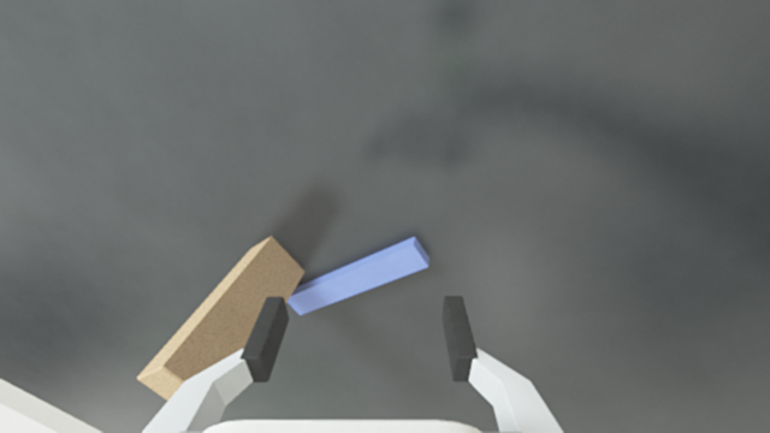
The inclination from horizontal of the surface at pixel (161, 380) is 0 deg.
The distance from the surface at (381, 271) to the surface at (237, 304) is 9.2 cm.
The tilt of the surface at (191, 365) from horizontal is 90 deg.
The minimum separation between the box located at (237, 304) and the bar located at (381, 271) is 0.9 cm.
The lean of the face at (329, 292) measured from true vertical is 90 deg.
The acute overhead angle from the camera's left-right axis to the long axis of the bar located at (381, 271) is 33 deg.
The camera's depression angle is 58 deg.
